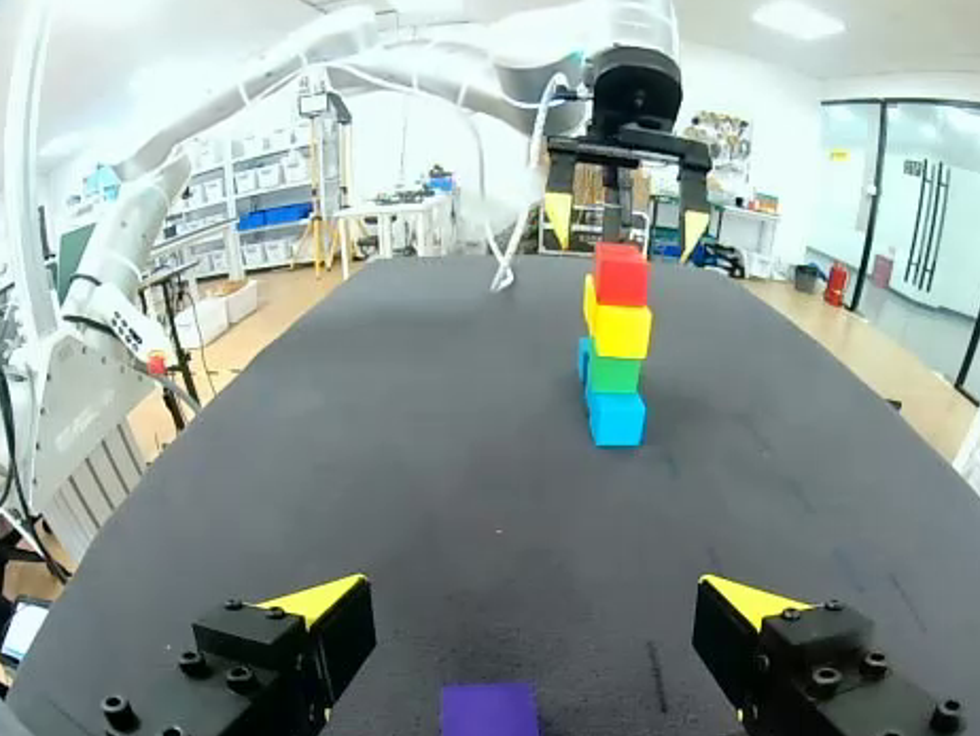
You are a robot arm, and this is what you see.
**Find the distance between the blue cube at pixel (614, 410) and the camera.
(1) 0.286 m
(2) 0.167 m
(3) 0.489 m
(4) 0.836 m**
(1)

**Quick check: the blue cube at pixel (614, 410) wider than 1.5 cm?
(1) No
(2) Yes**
(2)

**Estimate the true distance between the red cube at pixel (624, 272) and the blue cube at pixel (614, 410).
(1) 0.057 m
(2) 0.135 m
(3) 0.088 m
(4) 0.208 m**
(3)

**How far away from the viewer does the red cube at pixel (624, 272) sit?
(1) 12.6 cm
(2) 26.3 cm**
(2)

